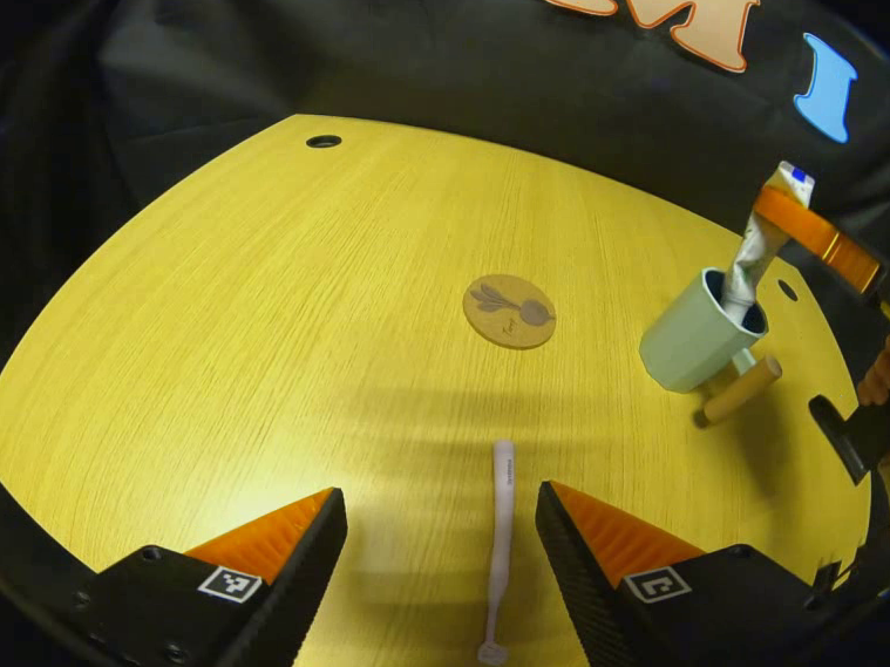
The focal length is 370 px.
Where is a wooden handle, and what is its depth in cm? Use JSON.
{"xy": [755, 380], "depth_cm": 19.9}
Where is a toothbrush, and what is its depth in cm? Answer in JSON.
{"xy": [500, 546], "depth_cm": 16.9}
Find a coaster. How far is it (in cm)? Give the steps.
Location: (510, 312)
Endpoints: (465, 295), (554, 328)
Span in pixels = √((554 - 465)² + (328 - 295)²) = 95 px
Physical span ≈ 7.4 cm
Depth = focal length × physical span / span in pixels = 370 × 7.4 / 95 = 28.8 cm
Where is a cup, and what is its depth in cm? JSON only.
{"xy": [693, 341], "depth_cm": 23.9}
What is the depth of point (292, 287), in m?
0.256
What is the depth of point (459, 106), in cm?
45.6
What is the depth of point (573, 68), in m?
0.359
